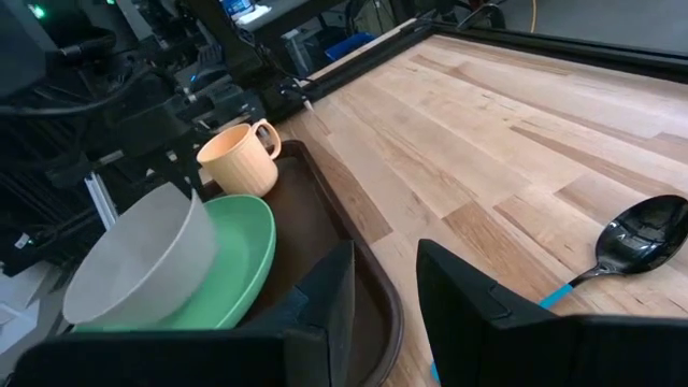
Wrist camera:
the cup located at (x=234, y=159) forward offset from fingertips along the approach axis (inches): 14.0
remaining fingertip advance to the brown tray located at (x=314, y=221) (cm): 28.8
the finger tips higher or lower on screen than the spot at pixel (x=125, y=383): higher
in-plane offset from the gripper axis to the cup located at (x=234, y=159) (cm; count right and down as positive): [-16.4, 6.3]
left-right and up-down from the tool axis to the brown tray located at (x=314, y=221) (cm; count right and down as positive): [-5.3, 12.3]
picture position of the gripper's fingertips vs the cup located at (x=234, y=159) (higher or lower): lower
